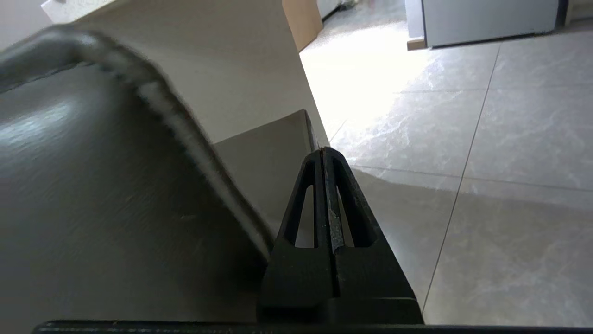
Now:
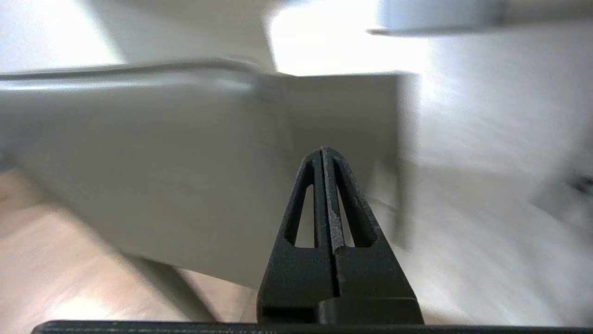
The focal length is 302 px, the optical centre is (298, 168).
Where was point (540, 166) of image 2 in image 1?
out of view
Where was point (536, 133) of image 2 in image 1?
out of view
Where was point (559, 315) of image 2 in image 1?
out of view
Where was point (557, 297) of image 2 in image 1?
out of view
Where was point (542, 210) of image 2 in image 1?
out of view
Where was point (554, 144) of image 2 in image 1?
out of view
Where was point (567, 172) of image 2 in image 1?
out of view
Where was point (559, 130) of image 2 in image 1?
out of view
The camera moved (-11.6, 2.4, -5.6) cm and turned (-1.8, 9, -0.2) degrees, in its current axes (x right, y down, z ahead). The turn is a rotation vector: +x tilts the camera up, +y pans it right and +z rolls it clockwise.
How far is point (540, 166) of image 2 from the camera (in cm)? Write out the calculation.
Match in image 1: out of view, so can't triangulate
Depth by eye ~ 104.3 cm
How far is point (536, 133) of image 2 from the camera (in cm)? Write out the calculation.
Match in image 1: out of view, so can't triangulate
Depth by eye ~ 115.2 cm
